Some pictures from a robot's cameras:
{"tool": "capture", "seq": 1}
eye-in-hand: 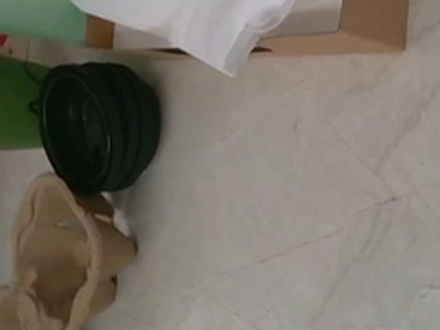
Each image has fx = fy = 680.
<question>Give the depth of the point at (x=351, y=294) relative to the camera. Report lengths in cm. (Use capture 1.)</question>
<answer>Roughly 35.9 cm from the viewpoint.</answer>
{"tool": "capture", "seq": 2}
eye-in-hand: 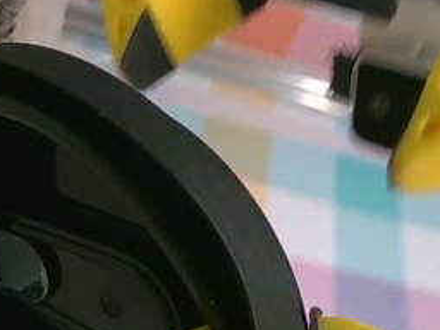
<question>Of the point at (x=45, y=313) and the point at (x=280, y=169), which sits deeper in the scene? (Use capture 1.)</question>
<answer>The point at (x=45, y=313) is the farther one.</answer>
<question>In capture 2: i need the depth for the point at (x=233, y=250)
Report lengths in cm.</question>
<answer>Roughly 7.2 cm from the viewpoint.</answer>
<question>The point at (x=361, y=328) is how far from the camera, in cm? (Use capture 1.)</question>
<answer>It's 35.4 cm away.</answer>
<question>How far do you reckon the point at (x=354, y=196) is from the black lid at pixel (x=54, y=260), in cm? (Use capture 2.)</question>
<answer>Roughly 70.3 cm in a straight line.</answer>
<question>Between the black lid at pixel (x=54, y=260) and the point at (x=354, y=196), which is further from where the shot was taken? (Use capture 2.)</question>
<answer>The point at (x=354, y=196), I'd say.</answer>
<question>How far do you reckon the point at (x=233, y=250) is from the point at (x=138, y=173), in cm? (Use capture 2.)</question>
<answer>That's roughly 1.4 cm.</answer>
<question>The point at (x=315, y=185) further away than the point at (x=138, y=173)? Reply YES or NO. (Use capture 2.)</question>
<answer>YES.</answer>
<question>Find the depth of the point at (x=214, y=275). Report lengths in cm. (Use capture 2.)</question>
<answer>About 7.4 cm from the camera.</answer>
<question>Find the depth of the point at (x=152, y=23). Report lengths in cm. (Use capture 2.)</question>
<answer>20.6 cm from the camera.</answer>
